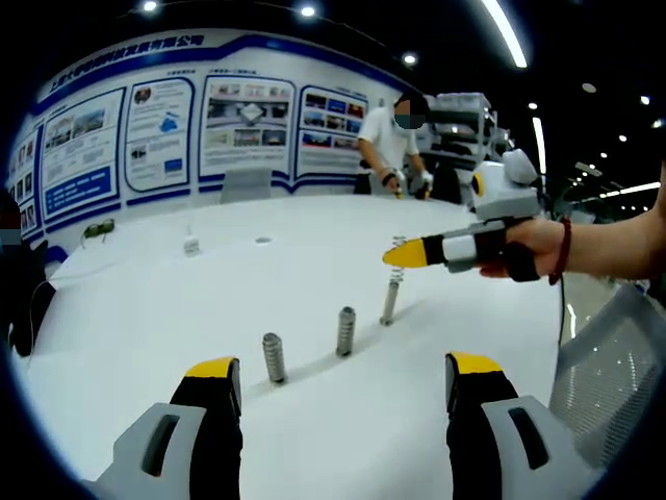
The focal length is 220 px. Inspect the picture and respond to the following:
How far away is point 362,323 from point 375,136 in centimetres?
138.2

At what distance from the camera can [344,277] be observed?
37.5 cm

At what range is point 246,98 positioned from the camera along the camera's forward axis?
5.245ft

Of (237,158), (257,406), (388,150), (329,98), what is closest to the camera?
(257,406)

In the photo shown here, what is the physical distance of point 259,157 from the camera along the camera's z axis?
196.7cm

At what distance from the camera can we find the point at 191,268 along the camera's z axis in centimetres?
35.3

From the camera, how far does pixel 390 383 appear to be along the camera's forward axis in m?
0.182

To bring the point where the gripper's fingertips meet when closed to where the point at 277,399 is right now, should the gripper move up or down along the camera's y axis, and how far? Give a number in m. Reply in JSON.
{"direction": "down", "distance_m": 0.068}

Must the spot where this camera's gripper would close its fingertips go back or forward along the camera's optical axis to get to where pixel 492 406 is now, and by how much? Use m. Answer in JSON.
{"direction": "back", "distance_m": 0.065}

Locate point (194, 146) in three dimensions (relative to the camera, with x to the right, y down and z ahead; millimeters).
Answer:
(-1321, -995, 1517)

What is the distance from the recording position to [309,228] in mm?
620

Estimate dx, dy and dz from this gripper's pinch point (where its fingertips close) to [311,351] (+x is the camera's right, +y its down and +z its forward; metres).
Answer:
(-0.032, 0.044, 0.102)

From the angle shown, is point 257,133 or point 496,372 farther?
point 257,133

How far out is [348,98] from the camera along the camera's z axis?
222.0 cm

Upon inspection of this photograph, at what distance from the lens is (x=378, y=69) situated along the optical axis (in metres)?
2.237

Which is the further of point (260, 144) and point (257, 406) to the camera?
point (260, 144)

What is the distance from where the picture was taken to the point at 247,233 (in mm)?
549

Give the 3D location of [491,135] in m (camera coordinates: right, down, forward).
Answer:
(2.154, -1.678, 2.207)

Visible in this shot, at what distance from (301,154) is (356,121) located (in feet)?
2.940

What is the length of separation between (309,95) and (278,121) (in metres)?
0.491

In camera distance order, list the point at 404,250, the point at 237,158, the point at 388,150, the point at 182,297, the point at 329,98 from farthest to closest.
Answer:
the point at 329,98
the point at 237,158
the point at 388,150
the point at 182,297
the point at 404,250

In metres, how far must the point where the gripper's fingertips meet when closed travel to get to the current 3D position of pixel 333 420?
0.083

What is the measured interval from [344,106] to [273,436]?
9.490ft

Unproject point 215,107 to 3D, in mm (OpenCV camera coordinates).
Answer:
(-1139, -1368, 1472)

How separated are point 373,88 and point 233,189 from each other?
2.295m

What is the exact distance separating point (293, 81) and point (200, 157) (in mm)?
1253
